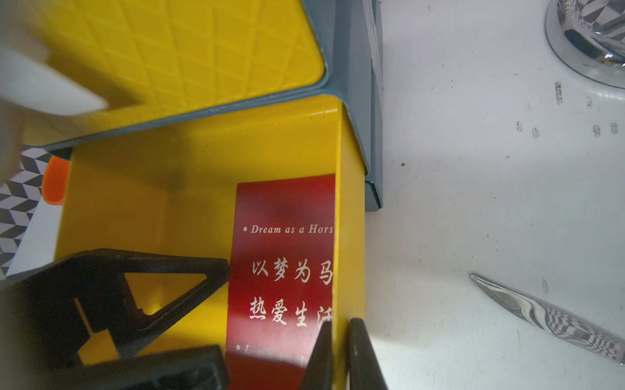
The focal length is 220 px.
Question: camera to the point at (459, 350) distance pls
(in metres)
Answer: Around 0.172 metres

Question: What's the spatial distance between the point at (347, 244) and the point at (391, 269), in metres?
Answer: Around 0.130 metres

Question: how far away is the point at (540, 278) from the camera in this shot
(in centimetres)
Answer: Around 16.7 centimetres

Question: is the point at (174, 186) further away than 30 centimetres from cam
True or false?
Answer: False

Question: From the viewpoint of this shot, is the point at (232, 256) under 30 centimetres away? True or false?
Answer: True

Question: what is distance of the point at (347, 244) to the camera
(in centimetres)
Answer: Around 9.1 centimetres

